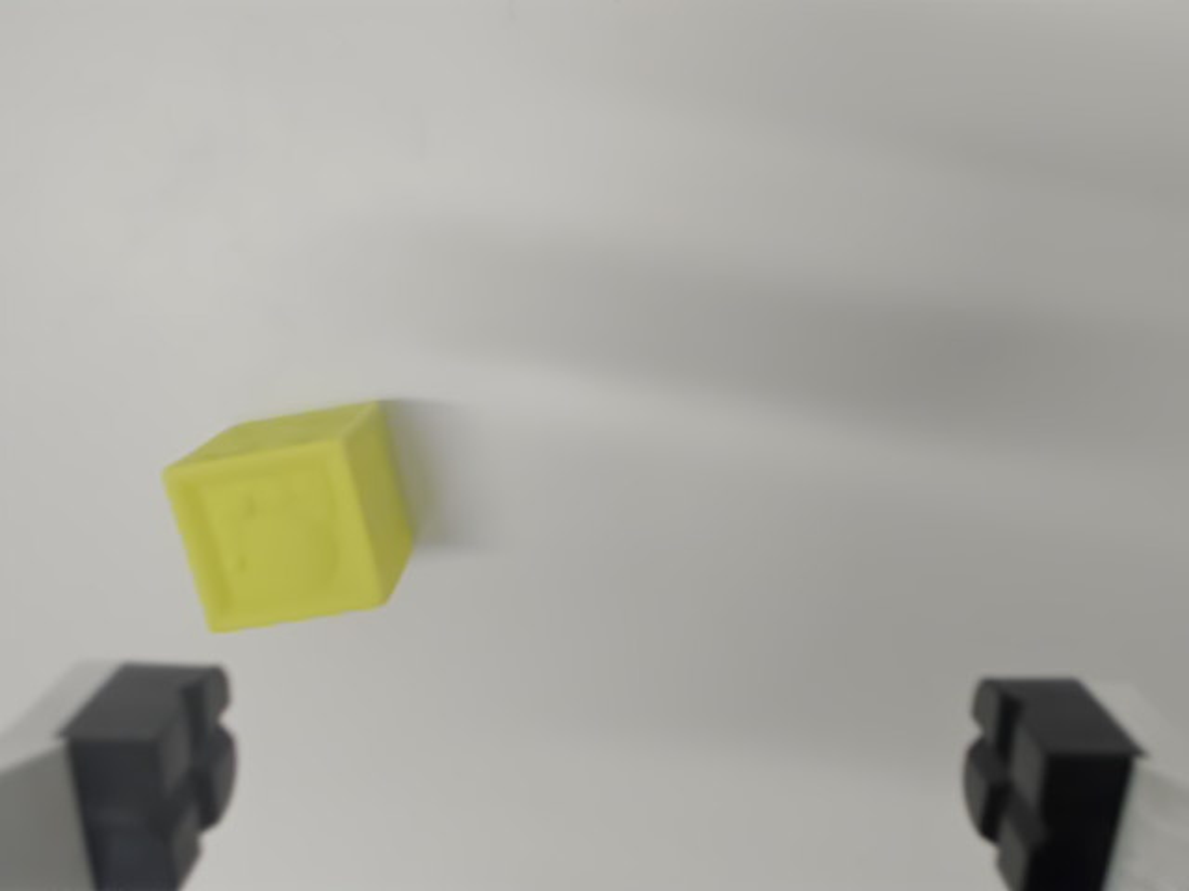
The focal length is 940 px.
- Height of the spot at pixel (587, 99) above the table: 0 in
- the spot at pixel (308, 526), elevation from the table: 2 in
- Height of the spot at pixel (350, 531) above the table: 2 in
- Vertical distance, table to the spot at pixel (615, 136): 0 in
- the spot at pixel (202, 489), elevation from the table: 2 in
